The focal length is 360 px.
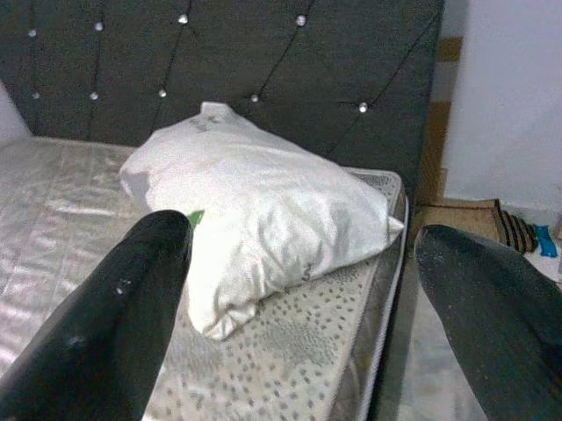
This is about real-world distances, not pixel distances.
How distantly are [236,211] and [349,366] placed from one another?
27.4 cm

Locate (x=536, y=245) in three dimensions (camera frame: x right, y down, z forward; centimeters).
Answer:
(77.2, 10.8, 108.5)

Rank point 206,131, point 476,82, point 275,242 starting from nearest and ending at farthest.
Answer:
point 275,242 < point 206,131 < point 476,82

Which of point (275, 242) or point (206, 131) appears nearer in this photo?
point (275, 242)

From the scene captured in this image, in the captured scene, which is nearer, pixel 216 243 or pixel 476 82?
pixel 216 243

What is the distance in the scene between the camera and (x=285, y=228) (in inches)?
21.40

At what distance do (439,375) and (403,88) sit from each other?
654mm

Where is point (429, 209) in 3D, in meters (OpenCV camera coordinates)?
(0.484, -0.002, 1.183)

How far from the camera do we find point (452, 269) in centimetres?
8.6

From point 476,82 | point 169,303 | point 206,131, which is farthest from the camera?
point 476,82

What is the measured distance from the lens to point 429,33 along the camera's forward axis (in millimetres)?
690

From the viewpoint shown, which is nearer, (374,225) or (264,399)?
(264,399)

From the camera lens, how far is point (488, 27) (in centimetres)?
96.4

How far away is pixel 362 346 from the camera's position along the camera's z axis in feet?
1.75

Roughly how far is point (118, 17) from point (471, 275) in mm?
1058

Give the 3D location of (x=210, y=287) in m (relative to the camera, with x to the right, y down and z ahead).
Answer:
(-0.101, 0.108, 0.500)

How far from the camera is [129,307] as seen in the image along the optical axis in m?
0.06

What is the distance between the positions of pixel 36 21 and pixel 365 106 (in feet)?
3.05

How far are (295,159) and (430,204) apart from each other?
73.5 cm

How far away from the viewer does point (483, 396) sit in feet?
0.25

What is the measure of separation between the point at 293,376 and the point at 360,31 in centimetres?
65.3

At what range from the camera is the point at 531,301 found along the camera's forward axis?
0.211ft

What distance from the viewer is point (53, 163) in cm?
102.5
